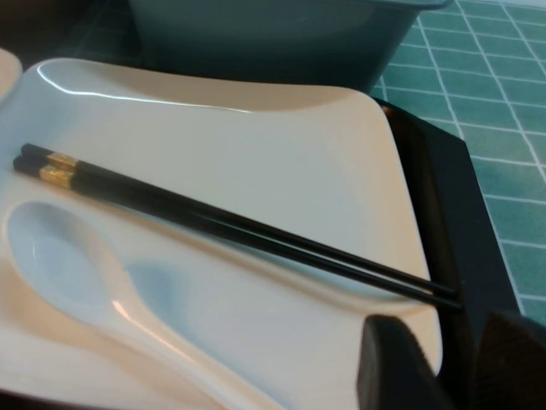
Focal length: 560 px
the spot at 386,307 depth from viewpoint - 26.4 centimetres.
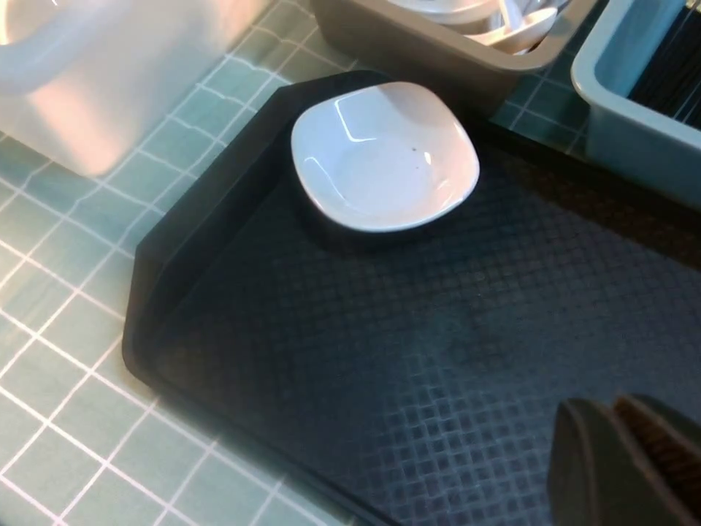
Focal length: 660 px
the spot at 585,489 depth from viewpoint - 8.5 centimetres.
